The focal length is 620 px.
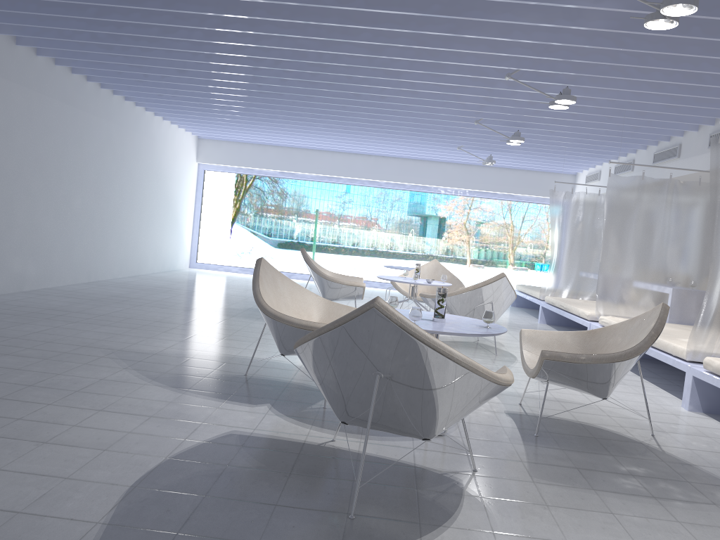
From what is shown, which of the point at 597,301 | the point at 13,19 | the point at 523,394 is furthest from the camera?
the point at 597,301

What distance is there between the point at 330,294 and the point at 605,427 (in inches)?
139

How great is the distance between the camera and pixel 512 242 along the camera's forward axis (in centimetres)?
1320

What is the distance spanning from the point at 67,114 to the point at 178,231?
13.8 feet

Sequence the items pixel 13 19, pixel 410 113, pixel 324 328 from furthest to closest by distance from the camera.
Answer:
1. pixel 410 113
2. pixel 13 19
3. pixel 324 328

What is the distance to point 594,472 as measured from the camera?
2824 millimetres

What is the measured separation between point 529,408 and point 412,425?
1.77 metres

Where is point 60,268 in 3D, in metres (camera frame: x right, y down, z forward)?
(-3.52, -0.01, 7.31)

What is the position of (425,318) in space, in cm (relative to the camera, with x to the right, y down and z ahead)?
(37, 27, 351)

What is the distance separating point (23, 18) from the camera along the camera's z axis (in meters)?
5.34

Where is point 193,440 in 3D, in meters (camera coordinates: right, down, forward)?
(-0.72, 0.74, 2.71)

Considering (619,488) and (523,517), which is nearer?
(523,517)

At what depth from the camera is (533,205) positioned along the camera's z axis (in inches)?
517

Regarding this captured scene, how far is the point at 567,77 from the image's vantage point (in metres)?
5.44

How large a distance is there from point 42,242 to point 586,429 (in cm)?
597

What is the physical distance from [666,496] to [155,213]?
29.2ft

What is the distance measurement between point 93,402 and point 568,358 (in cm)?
238

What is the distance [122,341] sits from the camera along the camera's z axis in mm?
4607

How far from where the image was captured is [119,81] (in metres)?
7.44

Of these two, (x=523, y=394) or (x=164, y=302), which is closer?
(x=523, y=394)

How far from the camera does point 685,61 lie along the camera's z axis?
15.5ft

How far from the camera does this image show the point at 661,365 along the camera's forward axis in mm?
6058
